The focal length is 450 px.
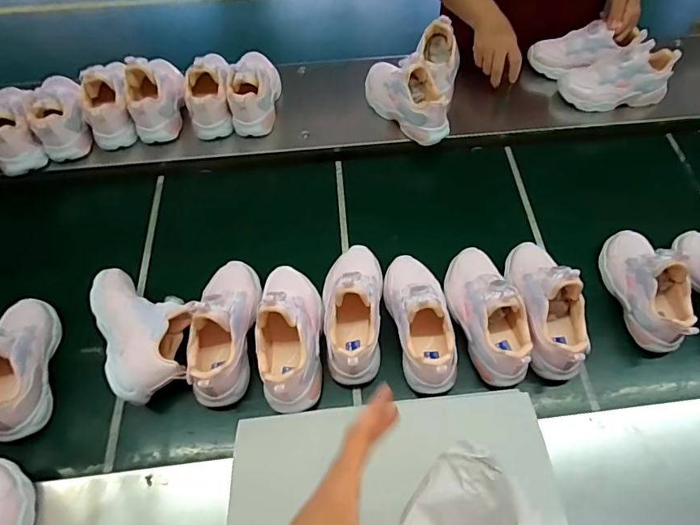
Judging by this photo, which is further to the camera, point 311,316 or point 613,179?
point 613,179

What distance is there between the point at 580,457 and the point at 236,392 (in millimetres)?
440

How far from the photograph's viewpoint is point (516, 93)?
0.914m

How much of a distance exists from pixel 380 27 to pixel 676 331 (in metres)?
2.562

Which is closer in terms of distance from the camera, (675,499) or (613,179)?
(675,499)

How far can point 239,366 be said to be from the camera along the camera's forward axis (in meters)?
0.605

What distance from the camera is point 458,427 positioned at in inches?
21.44

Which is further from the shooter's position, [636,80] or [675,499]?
[636,80]

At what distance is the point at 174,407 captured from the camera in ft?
2.064

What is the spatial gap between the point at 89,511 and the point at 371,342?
0.367 m

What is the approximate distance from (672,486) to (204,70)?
89.7cm

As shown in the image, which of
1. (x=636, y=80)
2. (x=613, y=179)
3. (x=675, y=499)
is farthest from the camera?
(x=613, y=179)

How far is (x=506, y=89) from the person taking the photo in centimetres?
85.0

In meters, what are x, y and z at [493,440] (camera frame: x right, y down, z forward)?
(0.172, 0.211, 0.529)

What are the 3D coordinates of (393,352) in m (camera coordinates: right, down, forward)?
(0.062, 0.126, 0.634)

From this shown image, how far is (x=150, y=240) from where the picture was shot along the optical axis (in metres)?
0.773

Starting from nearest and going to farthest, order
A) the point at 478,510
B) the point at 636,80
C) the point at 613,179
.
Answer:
the point at 478,510 < the point at 636,80 < the point at 613,179

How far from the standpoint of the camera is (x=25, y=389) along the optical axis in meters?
0.601

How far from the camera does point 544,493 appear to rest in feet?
1.622

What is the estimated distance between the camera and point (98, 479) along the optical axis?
1.814 ft

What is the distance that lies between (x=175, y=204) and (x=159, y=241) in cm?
6.9

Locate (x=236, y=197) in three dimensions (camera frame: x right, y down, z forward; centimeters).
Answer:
(-19.6, -11.5, 81.5)

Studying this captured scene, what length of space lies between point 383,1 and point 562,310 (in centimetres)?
245.6
